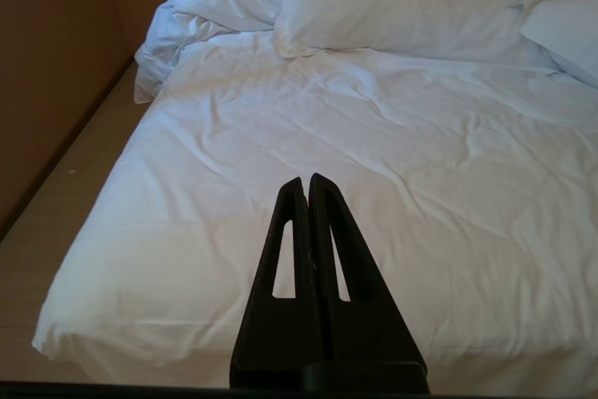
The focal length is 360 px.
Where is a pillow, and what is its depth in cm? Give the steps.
Location: (444, 29)
Edge pixels: (274, 33), (519, 33)
Span in pixels = 519 - 274 = 245 px
Actual span: about 64.8 cm
Distance = focal length * actual span / span in pixels = 360 * 64.8 / 245 = 95.2 cm
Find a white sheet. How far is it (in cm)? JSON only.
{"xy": [472, 151], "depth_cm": 67.2}
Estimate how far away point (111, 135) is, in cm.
185.9
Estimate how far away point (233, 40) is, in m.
1.114
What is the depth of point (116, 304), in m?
0.480
